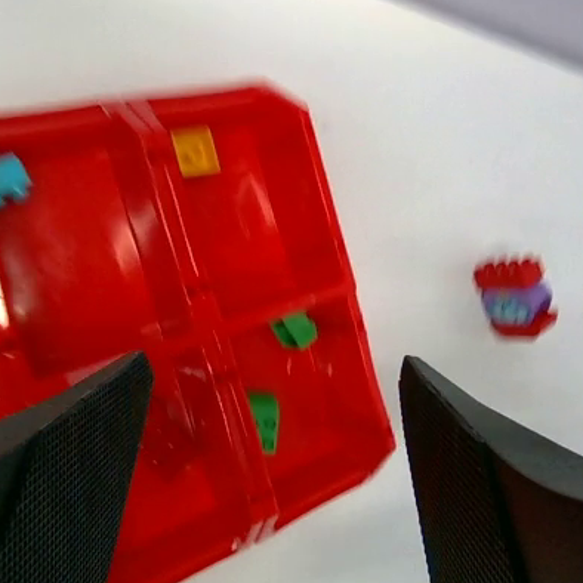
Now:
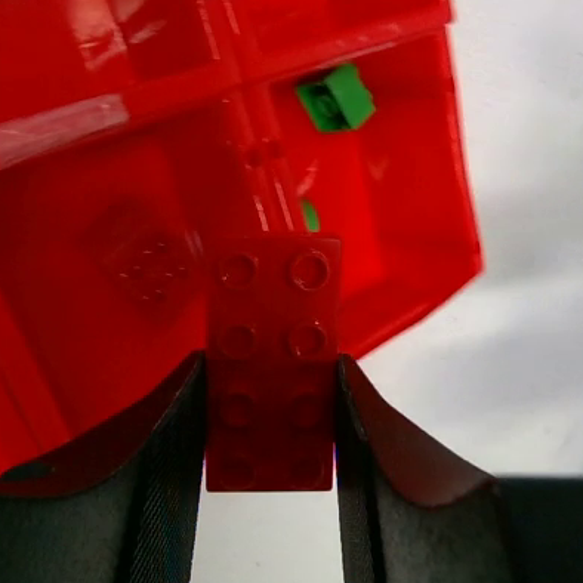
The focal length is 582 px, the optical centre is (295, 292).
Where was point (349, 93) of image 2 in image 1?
[298, 327]
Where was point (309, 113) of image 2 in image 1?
[277, 337]
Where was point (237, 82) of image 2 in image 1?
[209, 338]
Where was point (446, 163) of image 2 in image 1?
[362, 373]
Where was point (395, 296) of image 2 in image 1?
[341, 463]
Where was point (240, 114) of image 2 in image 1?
[211, 355]
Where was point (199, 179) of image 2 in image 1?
[193, 386]
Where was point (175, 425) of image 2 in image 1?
on the gripper
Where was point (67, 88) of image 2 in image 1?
[119, 331]
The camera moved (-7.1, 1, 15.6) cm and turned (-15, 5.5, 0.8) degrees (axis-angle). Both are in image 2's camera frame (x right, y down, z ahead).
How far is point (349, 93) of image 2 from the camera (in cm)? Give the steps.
Same point in image 1: (298, 327)
Lens distortion: small
Without the rotation = (298, 327) rotated by (15, -5.5, -0.8) degrees = (241, 173)
Shift in x = 241 - 349 = -108 px
Pixels from centre = 241 - 295 = -54 px
Depth = (focal length * move right - pixels from centre * move ahead) / shift = (582 * (-7.1) - (-54) * 15.6) / (-108) = (-4132.2 - (-842.4)) / (-108) = -3289.8 / (-108) = 30.5 cm
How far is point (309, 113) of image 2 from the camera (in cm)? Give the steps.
Same point in image 1: (277, 337)
Lens distortion: small
Without the rotation = (277, 337) rotated by (15, -5.5, -0.8) degrees = (219, 184)
Shift in x = 219 - 309 = -90 px
Pixels from centre = 219 - 295 = -76 px
Depth = (focal length * move right - pixels from centre * move ahead) / shift = (582 * (-7.1) - (-76) * 15.6) / (-90) = (-4132.2 - (-1185.6)) / (-90) = -2946.6 / (-90) = 32.7 cm
